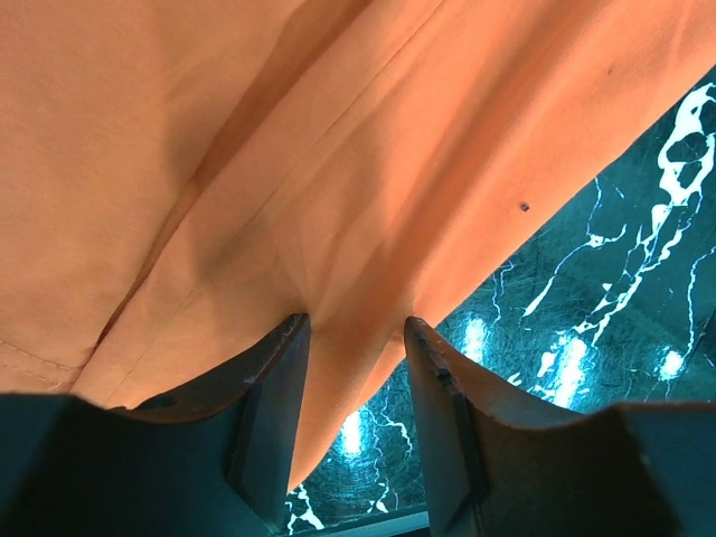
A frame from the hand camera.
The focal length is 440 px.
From the camera's viewpoint, the farther of the spot at pixel [31, 323] and the spot at pixel [577, 366] is the spot at pixel [577, 366].
From the camera's viewpoint, the farther of the spot at pixel [300, 18] and the spot at pixel [559, 152] is the spot at pixel [559, 152].
The spot at pixel [31, 323] and the spot at pixel [425, 194] sit about five inches from each other.
The spot at pixel [21, 326] appears at a camera distance of five inches.
In camera coordinates, the spot at pixel [115, 189] has a depth of five inches.
The spot at pixel [425, 194] has a depth from the camera of five inches.
